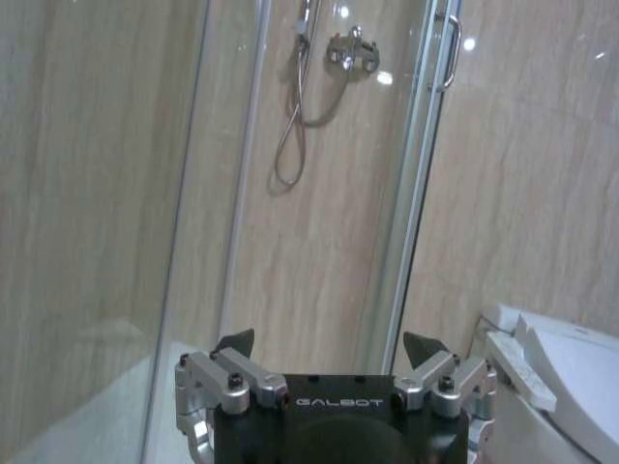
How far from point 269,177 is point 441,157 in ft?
2.31

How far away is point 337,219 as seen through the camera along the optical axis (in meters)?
1.31

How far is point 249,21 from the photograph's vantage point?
0.53m

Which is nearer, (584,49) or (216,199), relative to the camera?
(216,199)

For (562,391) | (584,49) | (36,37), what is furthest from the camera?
(584,49)

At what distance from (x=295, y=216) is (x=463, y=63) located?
2.652ft

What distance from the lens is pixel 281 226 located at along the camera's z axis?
1.31m

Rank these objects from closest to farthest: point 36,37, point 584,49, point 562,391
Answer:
point 36,37
point 562,391
point 584,49

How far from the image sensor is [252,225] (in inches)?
51.82

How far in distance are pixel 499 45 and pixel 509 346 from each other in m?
0.88

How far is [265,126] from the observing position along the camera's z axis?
1299 mm

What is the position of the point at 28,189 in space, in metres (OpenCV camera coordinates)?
(-0.488, -0.056, 0.532)

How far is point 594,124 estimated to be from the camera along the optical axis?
4.149ft

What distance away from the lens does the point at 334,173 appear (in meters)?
1.30

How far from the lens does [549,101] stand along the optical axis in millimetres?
1266

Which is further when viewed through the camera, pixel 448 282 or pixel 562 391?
pixel 448 282

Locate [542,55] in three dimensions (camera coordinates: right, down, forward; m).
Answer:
(0.907, -0.537, 1.261)

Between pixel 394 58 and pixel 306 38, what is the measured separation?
0.36m

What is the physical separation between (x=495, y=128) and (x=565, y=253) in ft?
1.58

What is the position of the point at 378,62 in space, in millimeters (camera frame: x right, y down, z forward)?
(258, -527, 1283)

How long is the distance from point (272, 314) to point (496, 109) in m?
1.11

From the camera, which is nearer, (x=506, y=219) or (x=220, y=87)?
(x=220, y=87)

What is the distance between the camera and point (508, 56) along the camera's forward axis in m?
1.26
